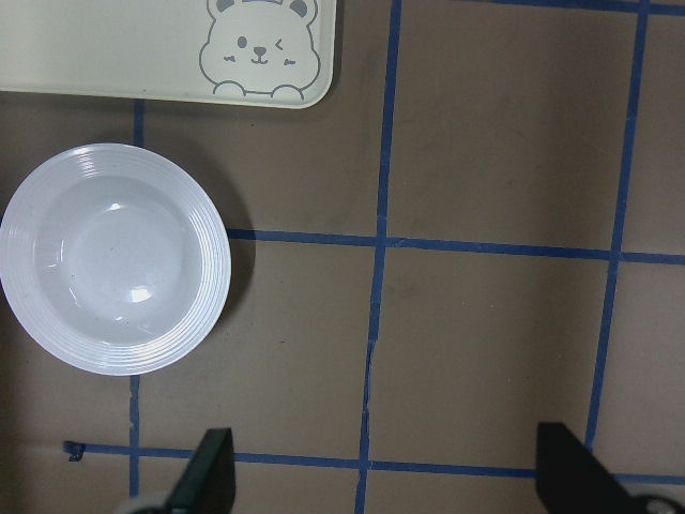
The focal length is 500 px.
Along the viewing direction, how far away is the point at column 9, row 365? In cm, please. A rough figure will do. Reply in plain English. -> Along the camera's viewing axis, the point at column 9, row 365 is 52 centimeters out.
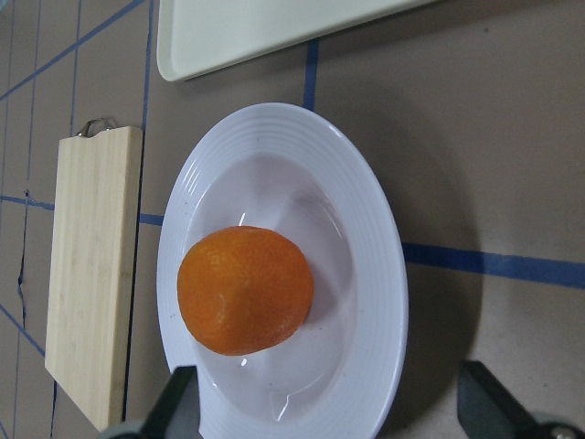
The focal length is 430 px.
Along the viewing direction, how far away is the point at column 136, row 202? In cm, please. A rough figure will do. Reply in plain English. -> Along the camera's viewing axis, the point at column 136, row 202 is 44 centimeters out.
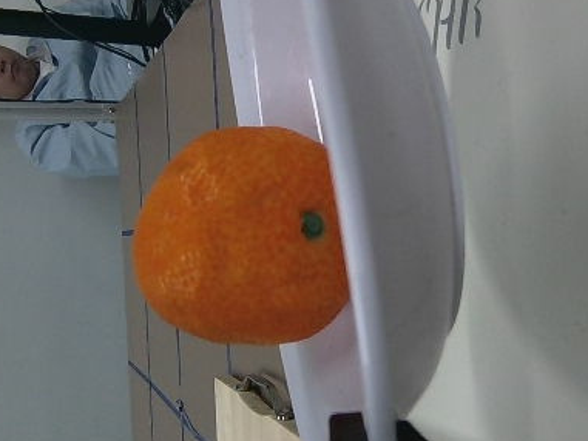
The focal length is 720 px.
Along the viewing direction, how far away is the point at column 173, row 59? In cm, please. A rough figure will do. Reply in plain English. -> Along the camera's viewing axis, the point at column 173, row 59 is 85 centimeters out.
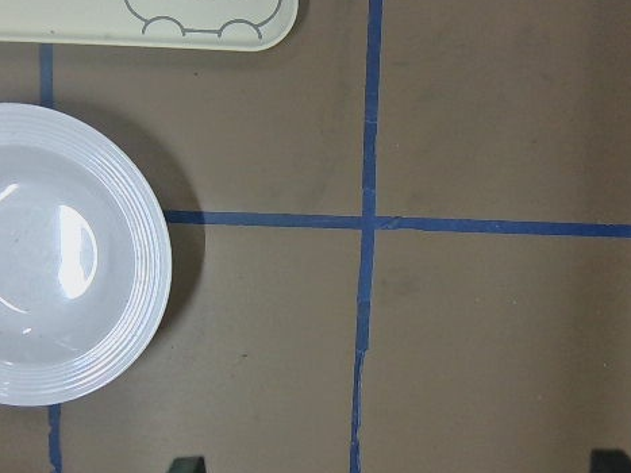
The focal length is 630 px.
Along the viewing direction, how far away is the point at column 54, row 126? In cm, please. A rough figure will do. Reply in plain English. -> Along the camera's viewing axis, the point at column 54, row 126 is 45 centimeters out.
